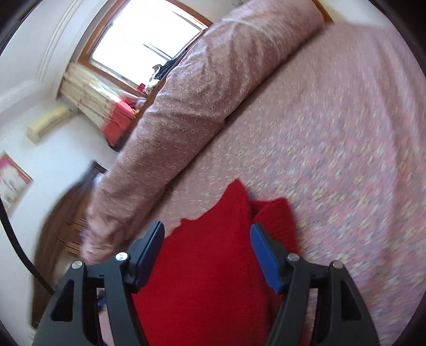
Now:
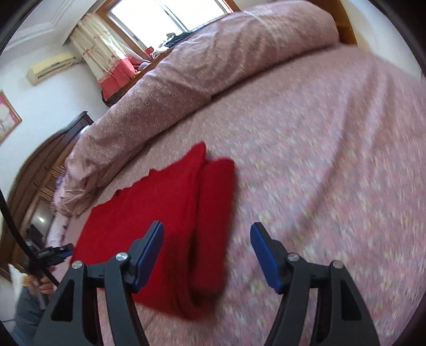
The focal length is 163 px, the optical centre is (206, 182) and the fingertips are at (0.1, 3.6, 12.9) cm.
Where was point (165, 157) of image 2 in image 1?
[194, 201]
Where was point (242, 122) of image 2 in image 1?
[274, 141]
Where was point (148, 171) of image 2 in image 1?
[180, 221]
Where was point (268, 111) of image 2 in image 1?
[299, 121]
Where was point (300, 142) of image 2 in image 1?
[352, 153]
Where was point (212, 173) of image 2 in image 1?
[269, 221]
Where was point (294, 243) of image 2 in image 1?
[377, 279]
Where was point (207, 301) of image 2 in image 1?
out of view
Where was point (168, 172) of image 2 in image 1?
[206, 220]
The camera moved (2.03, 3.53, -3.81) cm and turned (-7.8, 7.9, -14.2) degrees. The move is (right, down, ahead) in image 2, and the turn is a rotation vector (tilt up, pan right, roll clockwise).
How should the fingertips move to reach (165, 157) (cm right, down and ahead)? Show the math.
In image 1: (194, 201)
Lens distortion: small
With the camera's turn undone = (194, 201) rotated by (7.8, -7.9, 14.2) degrees = (170, 173)
Disparity in y = 173 - 157 = 16 px
Pixels from centre = 173 - 182 = -9 px
Depth = (focal length * move down - pixels from centre * move ahead) / disparity = (163 * 3.53 - (-9) * (-3.81)) / 16 = (575.39 - 34.29) / 16 = 541.1 / 16 = 33.8 cm
Right of the camera ≈ -8.8 cm
Down from the camera ≈ -5.3 cm
Offset = (right, down, depth) - fingertips = (-8.8, -5.3, 33.8) - (0.1, 3.6, 12.9) = (-8.9, -8.9, 20.9) cm
Between the fingers? no
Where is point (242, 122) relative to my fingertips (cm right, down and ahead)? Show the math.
In image 1: (274, 141)
Lens distortion: too large to triangulate
Estimated depth ≈ 24.4 cm
Right of the camera ≈ 5.7 cm
Down from the camera ≈ -9.7 cm
Offset = (right, down, depth) - fingertips = (5.7, -9.7, 24.4) - (0.1, 3.6, 12.9) = (5.6, -13.3, 11.5) cm
Between the fingers? no
